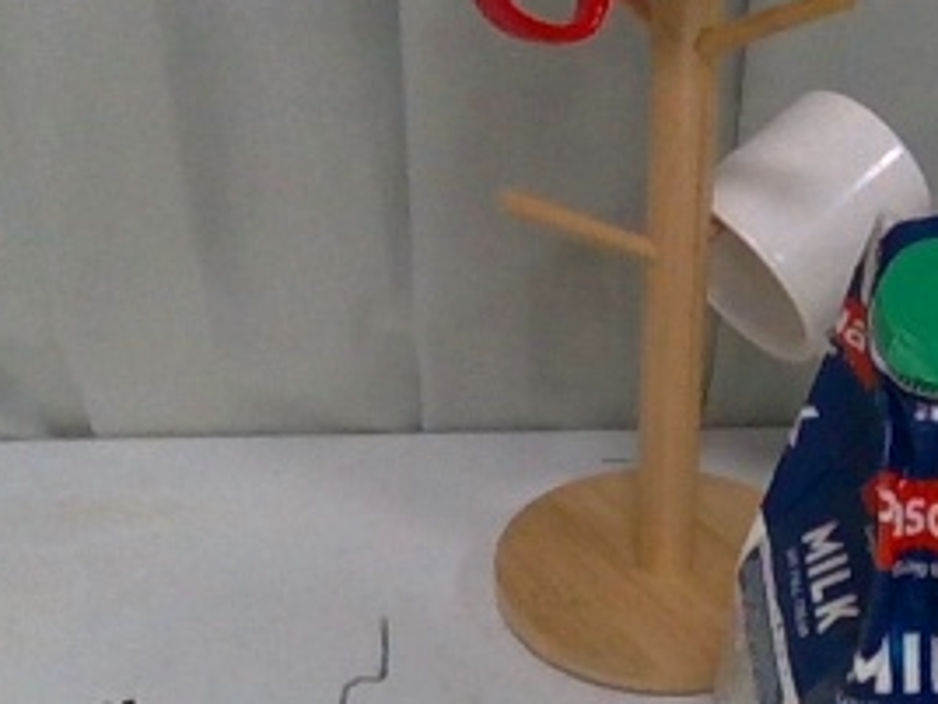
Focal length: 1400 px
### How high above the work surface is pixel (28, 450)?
0.0 centimeters.

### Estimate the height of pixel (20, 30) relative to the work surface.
19.7 centimeters.

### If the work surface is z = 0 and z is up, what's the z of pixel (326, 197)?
12.7 centimeters.

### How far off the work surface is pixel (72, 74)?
18.0 centimeters.

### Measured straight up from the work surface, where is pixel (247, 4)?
20.3 centimeters.

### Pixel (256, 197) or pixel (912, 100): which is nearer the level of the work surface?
Pixel (256, 197).

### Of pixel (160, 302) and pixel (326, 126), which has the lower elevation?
Pixel (160, 302).

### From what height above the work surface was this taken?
32.7 centimeters.

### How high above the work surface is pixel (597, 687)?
0.0 centimeters.

